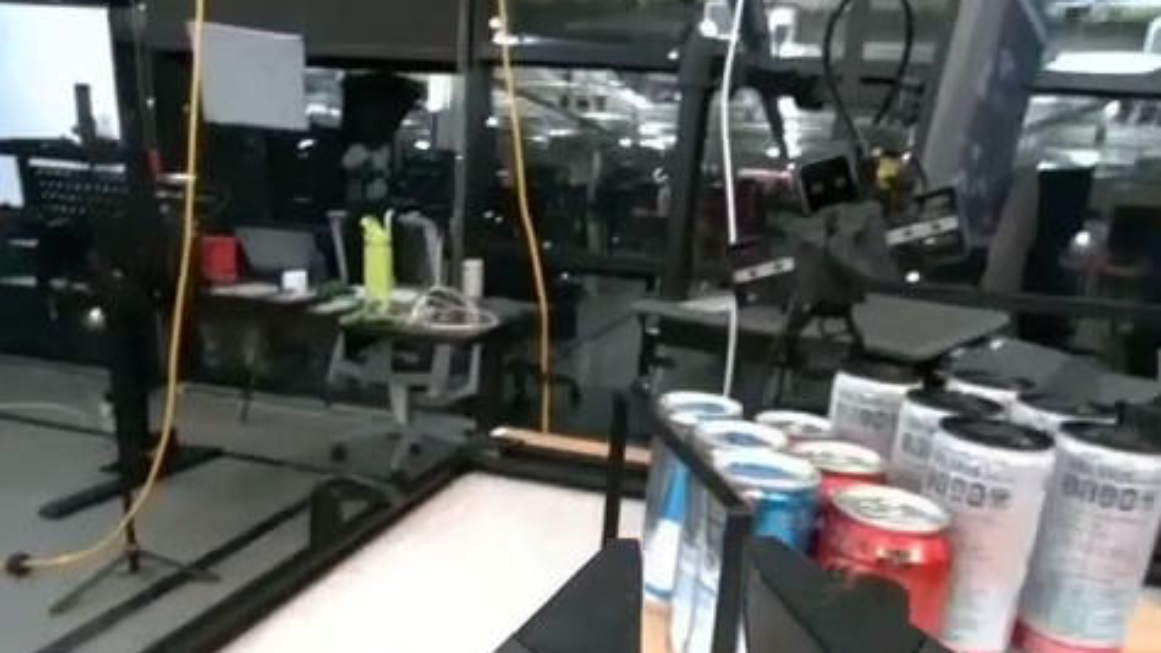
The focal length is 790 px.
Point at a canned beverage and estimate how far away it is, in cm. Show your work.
Position in the image: (886, 524)
Endpoints: (820, 543), (950, 569)
Apparent size = sqrt((950 - 820)^2 + (569 - 543)^2) = 133 px
Actual size: about 5.7 cm
Distance from the camera = focal length * actual size / apparent size = 790 * 5.7 / 133 = 33.9 cm
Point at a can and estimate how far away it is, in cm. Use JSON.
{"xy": [1113, 483], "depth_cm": 38.9}
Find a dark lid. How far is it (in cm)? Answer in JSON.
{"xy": [993, 434], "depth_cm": 38.8}
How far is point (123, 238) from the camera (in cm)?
214.5
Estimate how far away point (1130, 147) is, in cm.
304.0
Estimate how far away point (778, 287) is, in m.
0.642
